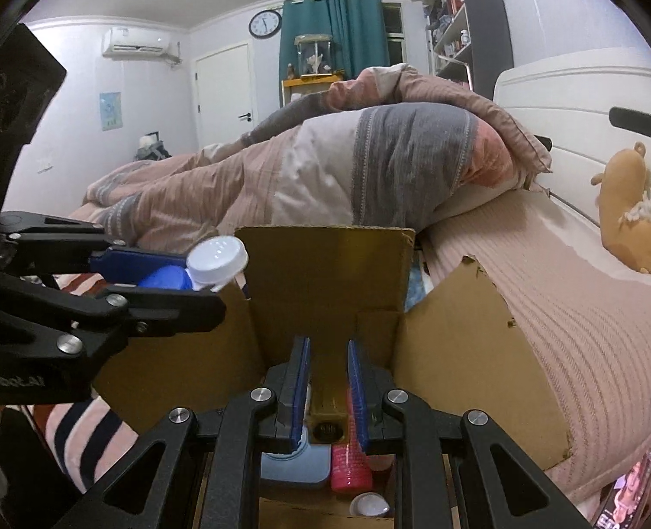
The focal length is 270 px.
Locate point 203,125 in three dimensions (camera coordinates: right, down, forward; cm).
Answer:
(-161.9, -188.0, 295.8)

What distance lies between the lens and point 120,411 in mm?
84

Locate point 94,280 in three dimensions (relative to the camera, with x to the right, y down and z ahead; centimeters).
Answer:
(-56.1, 2.9, 46.6)

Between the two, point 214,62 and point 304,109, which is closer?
point 304,109

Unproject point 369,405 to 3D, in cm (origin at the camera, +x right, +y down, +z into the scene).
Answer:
(1.4, 4.4, 7.4)

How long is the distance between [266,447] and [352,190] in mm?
415

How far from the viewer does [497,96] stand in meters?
0.946

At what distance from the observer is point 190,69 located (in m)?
2.542

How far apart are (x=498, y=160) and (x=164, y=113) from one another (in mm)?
3421

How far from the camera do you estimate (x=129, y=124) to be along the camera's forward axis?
1944mm

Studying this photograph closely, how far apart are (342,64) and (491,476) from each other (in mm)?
3094

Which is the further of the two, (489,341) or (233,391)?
(233,391)

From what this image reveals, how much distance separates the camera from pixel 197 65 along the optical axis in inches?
98.55

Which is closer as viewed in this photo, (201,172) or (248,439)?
(248,439)

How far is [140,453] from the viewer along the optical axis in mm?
44

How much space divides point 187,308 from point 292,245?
0.107m

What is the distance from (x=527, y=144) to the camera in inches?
14.66

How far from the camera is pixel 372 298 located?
201 mm

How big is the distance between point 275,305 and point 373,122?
1.159 feet

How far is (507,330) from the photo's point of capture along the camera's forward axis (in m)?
0.105

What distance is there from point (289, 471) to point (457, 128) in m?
0.487

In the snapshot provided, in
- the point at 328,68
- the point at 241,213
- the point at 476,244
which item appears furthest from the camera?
the point at 328,68

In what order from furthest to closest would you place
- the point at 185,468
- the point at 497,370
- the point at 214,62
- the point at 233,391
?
1. the point at 214,62
2. the point at 233,391
3. the point at 497,370
4. the point at 185,468
